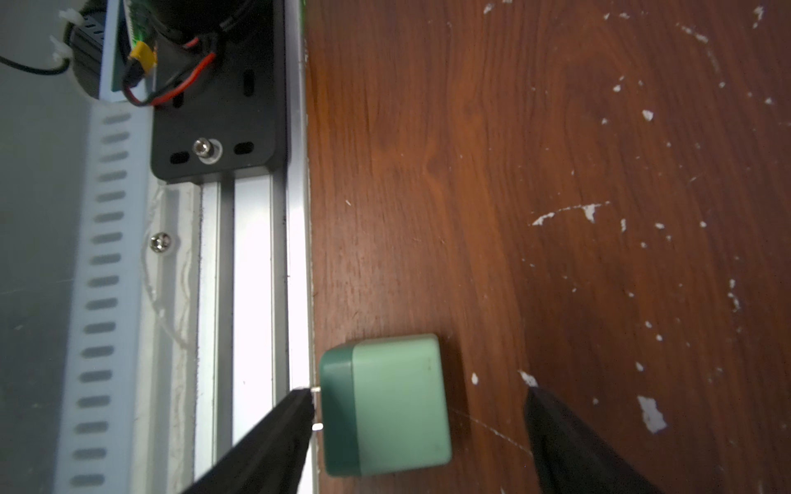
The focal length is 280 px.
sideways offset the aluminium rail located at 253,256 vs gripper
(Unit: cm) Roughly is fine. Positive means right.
-8
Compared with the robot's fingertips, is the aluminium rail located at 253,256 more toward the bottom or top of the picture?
top
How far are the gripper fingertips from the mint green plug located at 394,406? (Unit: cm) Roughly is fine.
1
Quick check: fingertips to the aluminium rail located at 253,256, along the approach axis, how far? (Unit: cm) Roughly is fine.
6
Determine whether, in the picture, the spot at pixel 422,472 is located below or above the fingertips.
below
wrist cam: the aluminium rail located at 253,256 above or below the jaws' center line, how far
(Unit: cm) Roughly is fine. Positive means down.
-2
